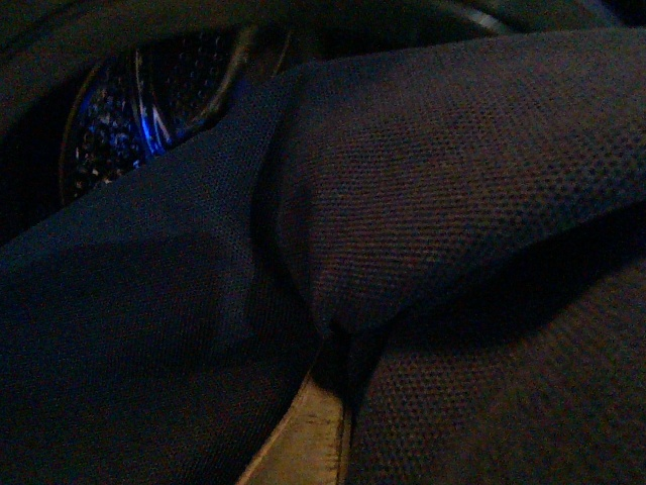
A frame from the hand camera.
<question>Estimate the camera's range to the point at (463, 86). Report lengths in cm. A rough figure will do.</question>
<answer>7 cm</answer>
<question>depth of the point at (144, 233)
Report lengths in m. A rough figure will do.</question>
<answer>0.11 m</answer>
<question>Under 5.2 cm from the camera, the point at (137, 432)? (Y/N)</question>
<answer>N</answer>
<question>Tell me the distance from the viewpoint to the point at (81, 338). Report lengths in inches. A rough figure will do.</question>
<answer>4 in</answer>
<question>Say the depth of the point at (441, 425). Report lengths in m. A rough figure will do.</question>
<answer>0.06 m</answer>
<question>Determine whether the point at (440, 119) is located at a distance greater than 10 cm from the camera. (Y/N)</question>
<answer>N</answer>
